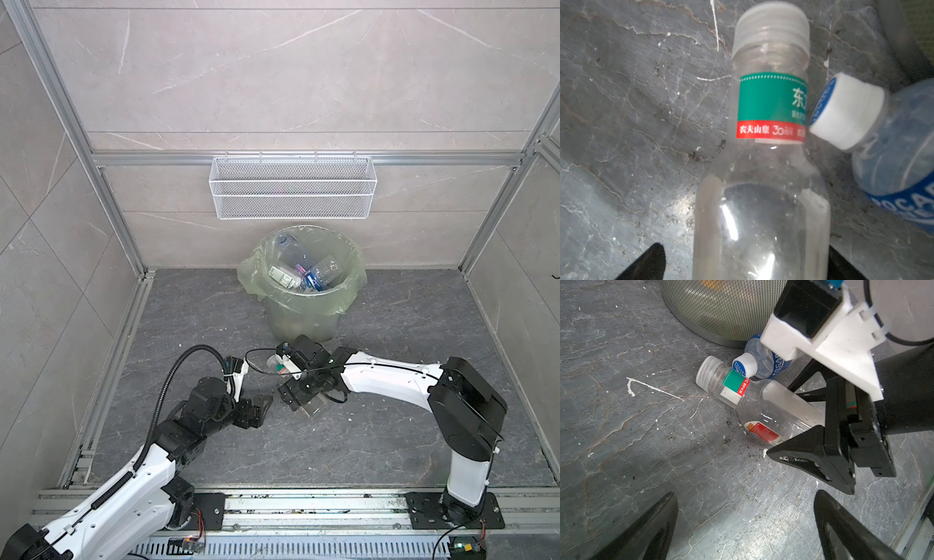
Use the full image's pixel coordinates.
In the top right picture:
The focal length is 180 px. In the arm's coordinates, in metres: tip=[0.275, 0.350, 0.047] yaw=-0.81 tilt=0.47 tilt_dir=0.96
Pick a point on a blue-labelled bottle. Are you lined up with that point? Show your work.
Blue-labelled bottle: pixel (926, 162)
Going straight down, the gripper lands at: (744, 223)
Gap right in the image ≈ 0.070 m
Gap up in the image ≈ 0.046 m
Image right, in the arm's axes = (cos(yaw), sin(yaw)) = (cos(-0.81), sin(-0.81)) = (0.689, -0.724)
Image up, in the arm's axes = (-sin(yaw), cos(yaw)) = (0.724, 0.689)
Move = gap right × image right + gap up × image up = 0.070 × (0.689, -0.724) + 0.046 × (0.724, 0.689) = (0.082, -0.019) m
Target = tip + move = (0.275, 0.350) + (0.082, -0.019) = (0.357, 0.331) m
Length of the move = √(0.082² + (-0.019)²) = 0.084 m
Lined up (within 0.02 m)? 0.084 ≥ 0.02, so no
